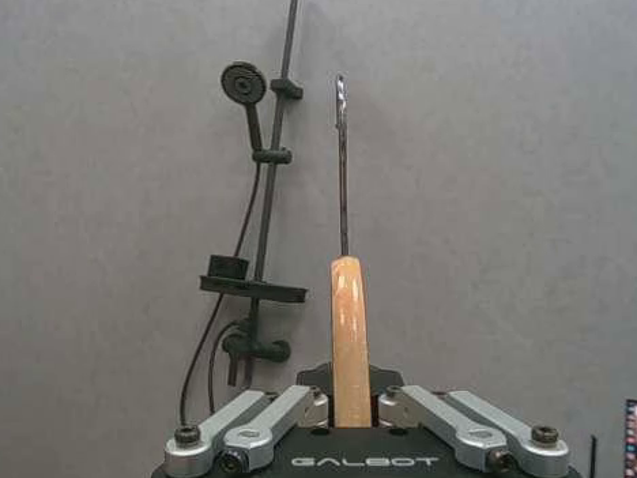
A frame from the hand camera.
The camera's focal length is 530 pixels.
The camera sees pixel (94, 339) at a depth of 170 centimetres.
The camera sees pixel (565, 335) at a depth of 125 centimetres.
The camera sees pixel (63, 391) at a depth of 172 centimetres.
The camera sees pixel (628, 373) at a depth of 120 centimetres.
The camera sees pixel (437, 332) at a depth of 135 centimetres.
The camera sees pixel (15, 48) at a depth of 193 centimetres.
